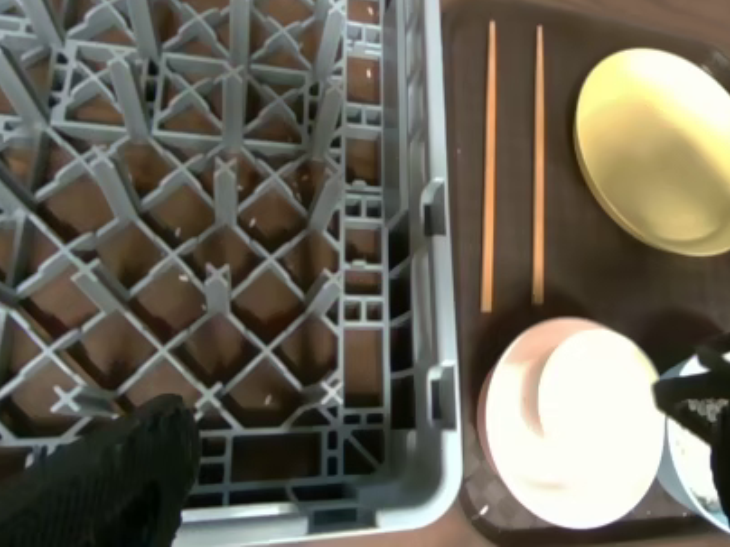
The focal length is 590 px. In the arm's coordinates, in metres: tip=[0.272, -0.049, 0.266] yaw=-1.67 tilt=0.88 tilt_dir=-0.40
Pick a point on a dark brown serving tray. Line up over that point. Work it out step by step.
Dark brown serving tray: at (669, 296)
Going straight down, the gripper lands at: (284, 441)
Error right in the image ~ 0.280 m
Error up in the image ~ 0.108 m
Image right, in the arm's axes = (cos(yaw), sin(yaw)) = (cos(-1.67), sin(-1.67)) = (-0.099, -0.995)
Image up, in the arm's axes = (-sin(yaw), cos(yaw)) = (0.995, -0.099)
Move = error right * image right + error up * image up = 0.280 * (-0.099, -0.995) + 0.108 * (0.995, -0.099) = (0.080, -0.289) m
Goal = tip + move = (0.272, -0.049) + (0.080, -0.289) = (0.352, -0.338) m
Length of the move = sqrt(0.080**2 + (-0.289)**2) = 0.300 m
Already lined up (within 0.02 m)? 0.300 >= 0.02, so no
